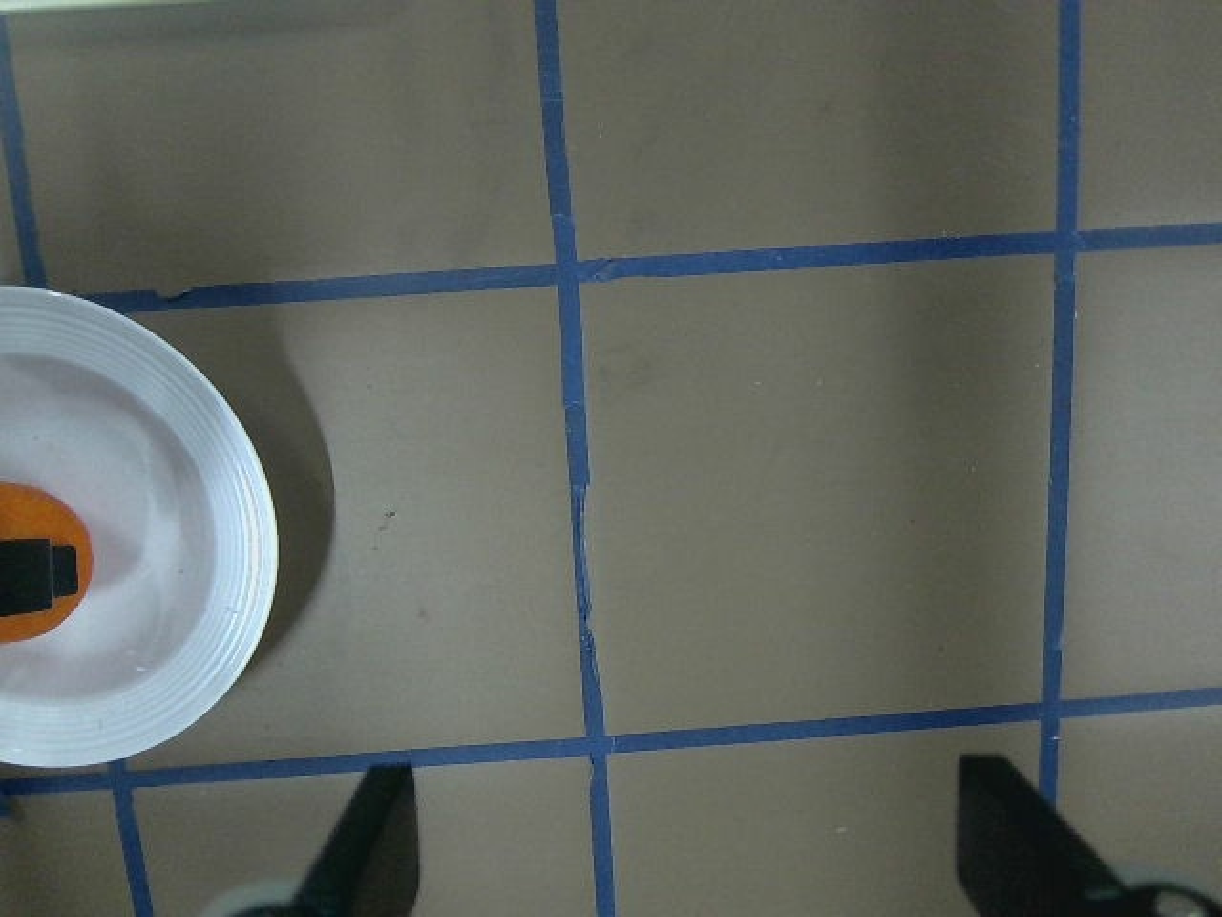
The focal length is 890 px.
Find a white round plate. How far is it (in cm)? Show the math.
Location: (111, 425)
Opposite edges: (138, 325), (138, 751)
Size in pixels = 751 − 325 = 426 px
Physical size ≈ 20.0 cm
Distance from the camera = focal length × physical size / size in pixels = 890 × 20.0 / 426 = 41.8 cm
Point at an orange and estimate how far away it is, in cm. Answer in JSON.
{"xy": [31, 514], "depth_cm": 40.0}
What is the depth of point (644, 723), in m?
0.460
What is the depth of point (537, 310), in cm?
42.1
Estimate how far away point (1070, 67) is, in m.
0.411
